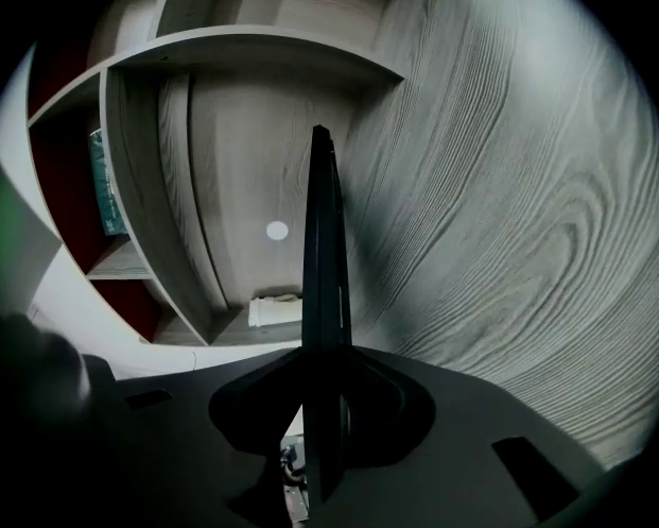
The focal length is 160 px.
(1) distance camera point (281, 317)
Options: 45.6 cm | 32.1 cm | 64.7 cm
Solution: 45.6 cm
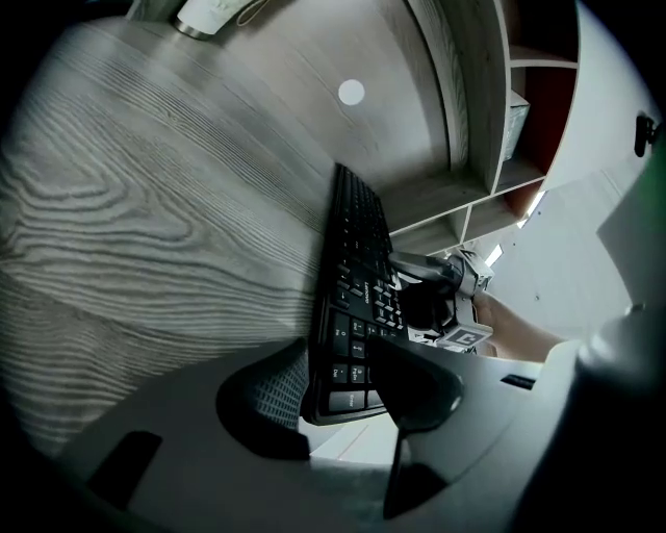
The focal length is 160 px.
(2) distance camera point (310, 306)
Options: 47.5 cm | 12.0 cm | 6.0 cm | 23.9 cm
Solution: 12.0 cm
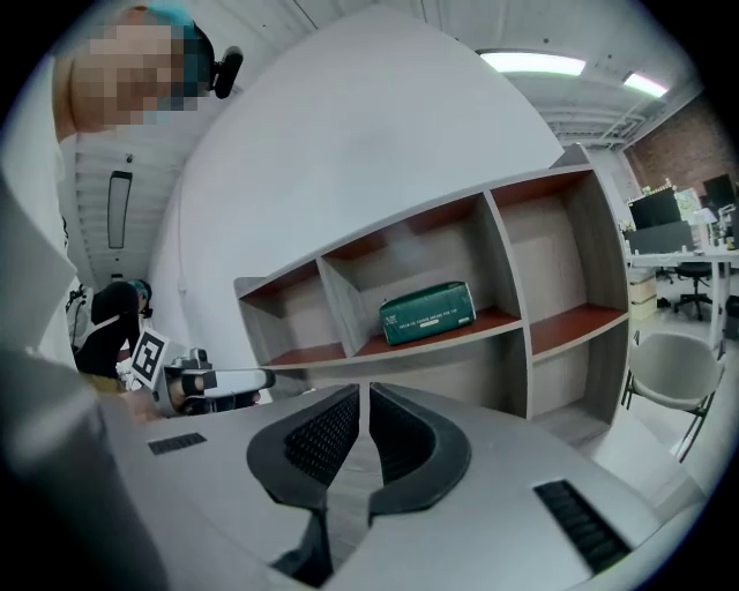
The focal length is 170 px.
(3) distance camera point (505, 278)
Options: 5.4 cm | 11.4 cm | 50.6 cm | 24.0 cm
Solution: 24.0 cm
